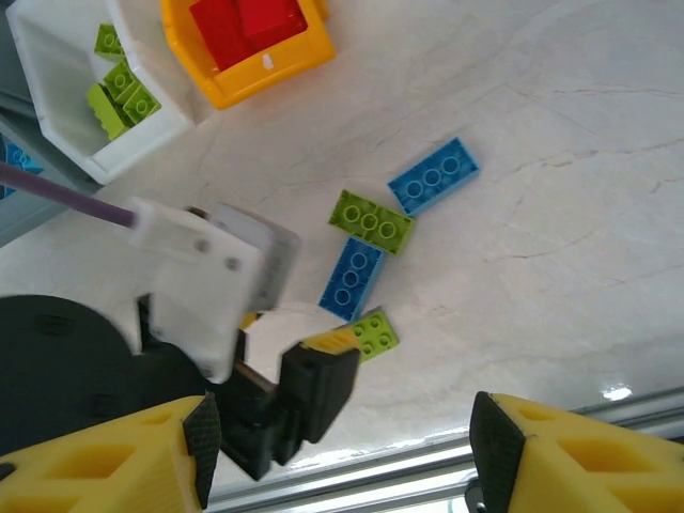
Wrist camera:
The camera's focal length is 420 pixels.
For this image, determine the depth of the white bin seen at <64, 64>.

approximately 42.3 centimetres

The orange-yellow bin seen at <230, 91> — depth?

approximately 36.7 centimetres

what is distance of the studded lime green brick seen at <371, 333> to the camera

approximately 34.3 centimetres

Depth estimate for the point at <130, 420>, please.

approximately 7.7 centimetres

